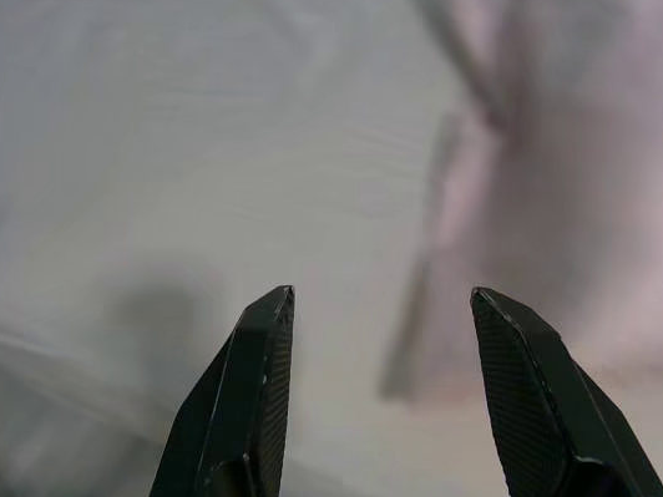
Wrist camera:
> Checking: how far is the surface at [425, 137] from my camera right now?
Estimated at 40.8 cm.
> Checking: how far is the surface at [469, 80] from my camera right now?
Estimated at 42.8 cm.
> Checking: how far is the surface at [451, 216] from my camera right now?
Estimated at 35.8 cm.
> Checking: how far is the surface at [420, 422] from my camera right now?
Estimated at 30.7 cm.
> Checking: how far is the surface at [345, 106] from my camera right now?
Estimated at 43.4 cm.
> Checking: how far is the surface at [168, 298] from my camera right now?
Estimated at 36.1 cm.
